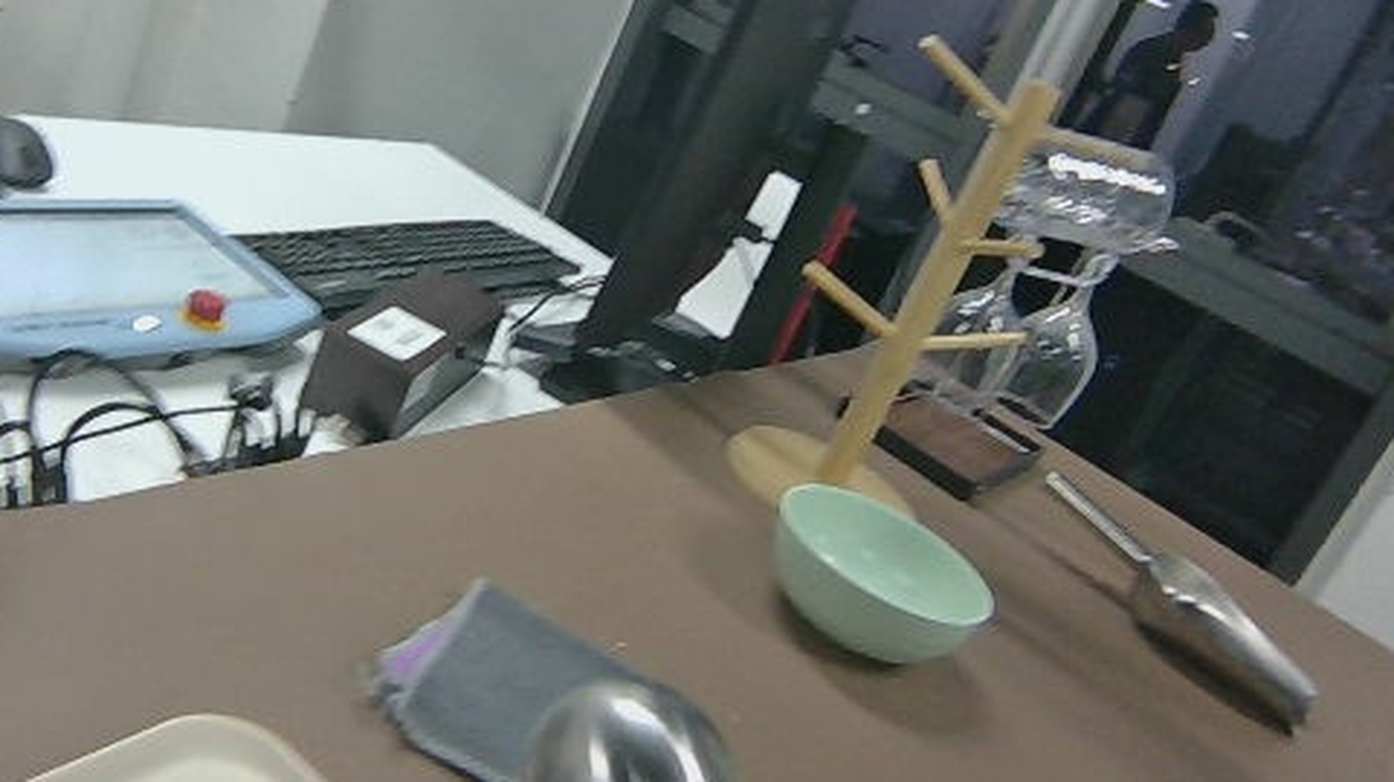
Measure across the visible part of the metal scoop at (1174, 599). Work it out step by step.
True size ≈ 5.6 cm
Edges: (1152, 634), (1197, 566)
Size in the image = √((1197 − 1152)² + (634 − 566)²) = 82 px
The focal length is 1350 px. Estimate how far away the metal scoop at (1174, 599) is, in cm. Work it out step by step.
Depth = focal length × true size ÷ size in the image = 1350 × 5.6 ÷ 82 = 92.2 cm
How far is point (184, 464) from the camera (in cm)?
74.6
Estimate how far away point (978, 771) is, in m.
0.691
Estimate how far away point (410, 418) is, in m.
0.837
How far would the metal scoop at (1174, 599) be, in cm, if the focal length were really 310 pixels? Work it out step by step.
Depth = focal length × true size ÷ size in the image = 310 × 5.6 ÷ 82 = 21.2 cm
